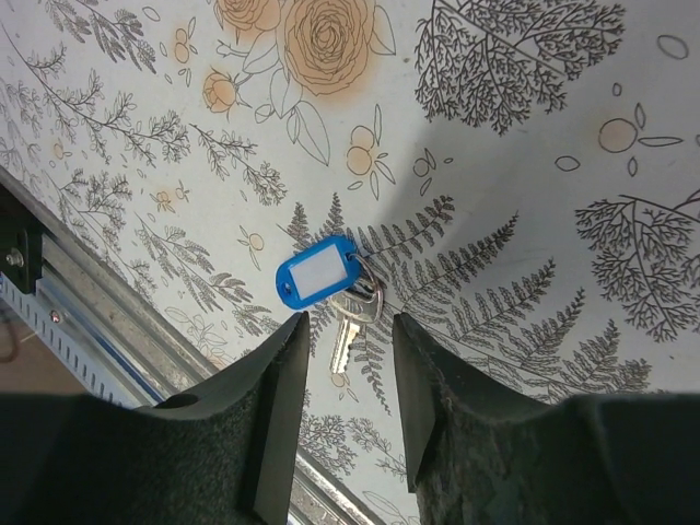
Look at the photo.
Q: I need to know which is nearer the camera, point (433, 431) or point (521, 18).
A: point (433, 431)
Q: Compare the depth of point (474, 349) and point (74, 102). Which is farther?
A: point (74, 102)
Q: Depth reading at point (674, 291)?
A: about 119 millimeters
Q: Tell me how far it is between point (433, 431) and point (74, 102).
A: about 262 millimeters
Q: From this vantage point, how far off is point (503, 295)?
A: about 145 millimeters
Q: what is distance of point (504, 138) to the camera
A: about 130 millimeters
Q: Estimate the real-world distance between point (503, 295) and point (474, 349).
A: about 25 millimeters
